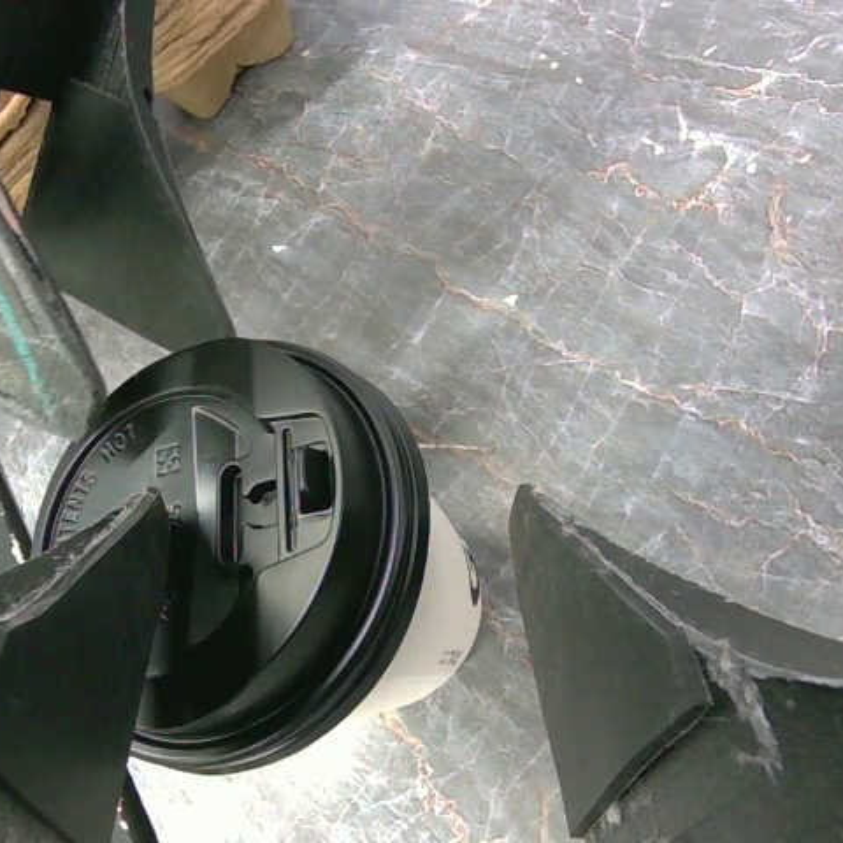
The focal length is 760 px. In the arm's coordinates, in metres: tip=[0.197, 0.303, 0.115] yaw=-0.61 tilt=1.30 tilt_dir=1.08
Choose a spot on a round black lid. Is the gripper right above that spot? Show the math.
Round black lid: pixel (271, 446)
Spot straight below the gripper: (339, 509)
Error right in the picture: about -0.008 m
Error up in the picture: about 0.009 m
Picture right, in the arm's axes = (cos(yaw), sin(yaw)) = (cos(-0.61), sin(-0.61)) = (0.820, -0.573)
Picture up, in the arm's axes = (-sin(yaw), cos(yaw)) = (0.573, 0.820)
Move = error right * picture right + error up * picture up = -0.008 * (0.820, -0.573) + 0.009 * (0.573, 0.820) = (-0.001, 0.012) m
Goal = tip + move = (0.197, 0.303) + (-0.001, 0.012) = (0.196, 0.315) m
Distance to move = sqrt((-0.001)^2 + 0.012^2) = 0.012 m
Lined up (within 0.02 m)? 0.012 < 0.02, so yes
